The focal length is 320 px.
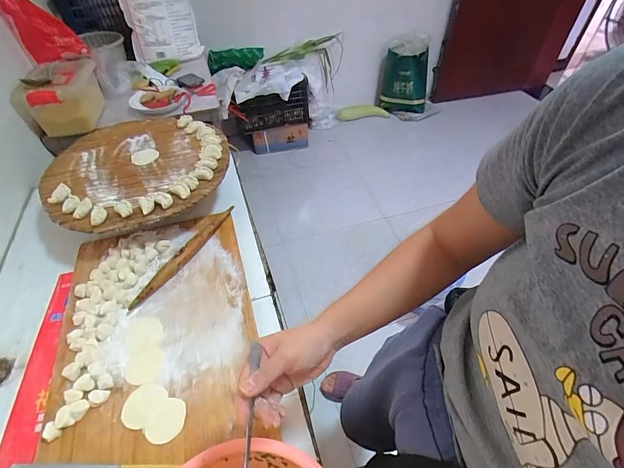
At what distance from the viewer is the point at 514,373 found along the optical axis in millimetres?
237

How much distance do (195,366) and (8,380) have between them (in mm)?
362

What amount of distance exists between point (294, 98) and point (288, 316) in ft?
4.436

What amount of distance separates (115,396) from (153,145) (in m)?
0.673

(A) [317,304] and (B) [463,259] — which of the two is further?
(A) [317,304]

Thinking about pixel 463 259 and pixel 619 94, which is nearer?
pixel 619 94

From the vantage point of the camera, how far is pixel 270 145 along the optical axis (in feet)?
7.604

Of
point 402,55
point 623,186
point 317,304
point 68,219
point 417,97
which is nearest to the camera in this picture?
point 623,186

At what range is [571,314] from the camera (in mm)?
210

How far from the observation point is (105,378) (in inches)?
22.65

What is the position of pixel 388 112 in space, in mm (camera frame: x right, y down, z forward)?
(587, -923, 2475)

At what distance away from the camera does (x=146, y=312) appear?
68.0cm

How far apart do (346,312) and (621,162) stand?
0.277 metres

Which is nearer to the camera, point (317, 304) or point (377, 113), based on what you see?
point (317, 304)

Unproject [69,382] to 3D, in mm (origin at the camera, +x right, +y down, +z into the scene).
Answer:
(-432, 265, 580)

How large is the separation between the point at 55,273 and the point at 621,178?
1008 mm

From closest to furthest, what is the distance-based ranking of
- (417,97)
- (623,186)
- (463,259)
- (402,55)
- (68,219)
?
(623,186) < (463,259) < (68,219) < (402,55) < (417,97)

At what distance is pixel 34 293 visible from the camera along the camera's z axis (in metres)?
0.754

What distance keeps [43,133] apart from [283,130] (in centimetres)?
138.3

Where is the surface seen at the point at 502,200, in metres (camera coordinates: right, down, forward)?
(0.173, -0.030, 0.295)

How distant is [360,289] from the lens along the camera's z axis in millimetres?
400

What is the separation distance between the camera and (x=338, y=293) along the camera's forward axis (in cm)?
166.1

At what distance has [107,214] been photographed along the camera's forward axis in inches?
28.89
